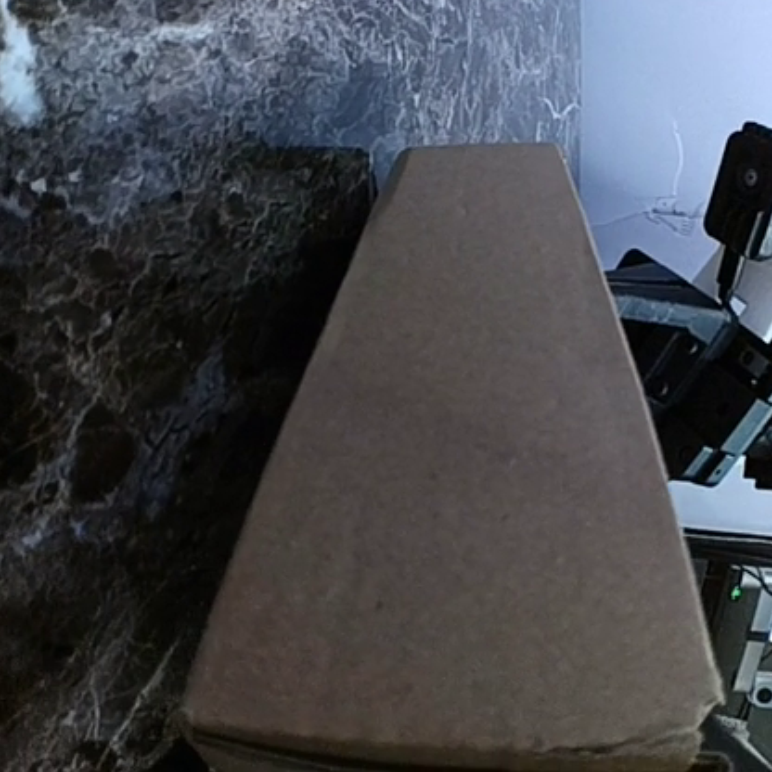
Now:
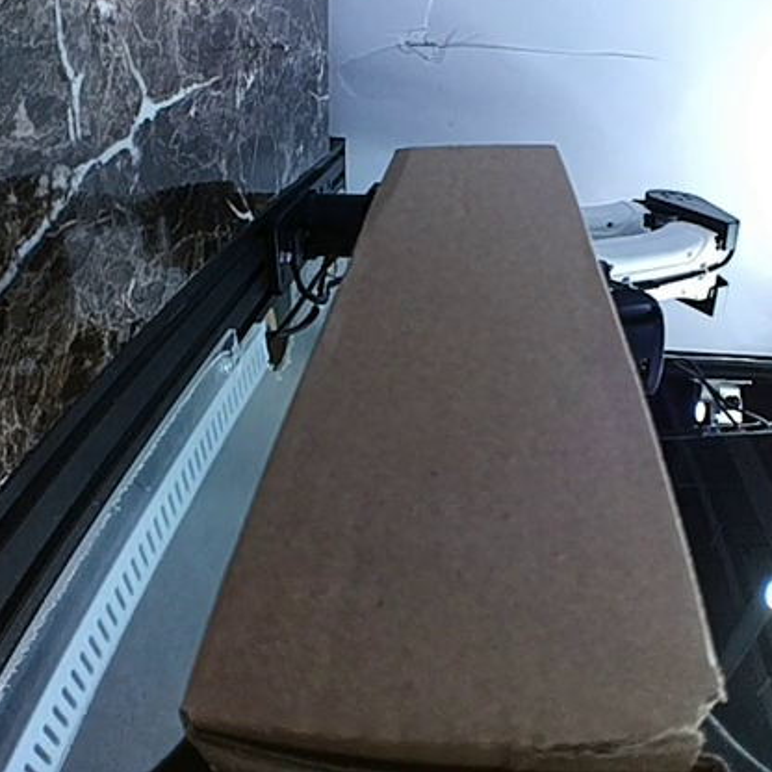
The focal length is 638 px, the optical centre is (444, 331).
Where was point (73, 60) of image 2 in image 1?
hidden
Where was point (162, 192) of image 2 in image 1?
hidden
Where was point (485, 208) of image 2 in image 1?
moved
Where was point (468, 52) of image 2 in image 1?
hidden
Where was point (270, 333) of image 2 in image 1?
hidden
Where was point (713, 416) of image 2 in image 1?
out of view
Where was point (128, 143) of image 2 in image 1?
hidden
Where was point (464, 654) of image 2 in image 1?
on the gripper
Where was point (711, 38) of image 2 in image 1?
out of view
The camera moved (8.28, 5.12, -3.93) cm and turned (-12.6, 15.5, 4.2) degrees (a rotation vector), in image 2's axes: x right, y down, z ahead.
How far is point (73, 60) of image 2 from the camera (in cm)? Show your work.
Match in image 1: hidden, so can't triangulate
Depth by eye ≈ 22.6 cm
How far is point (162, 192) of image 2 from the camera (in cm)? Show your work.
Match in image 1: hidden, so can't triangulate
Depth by eye ≈ 32.7 cm
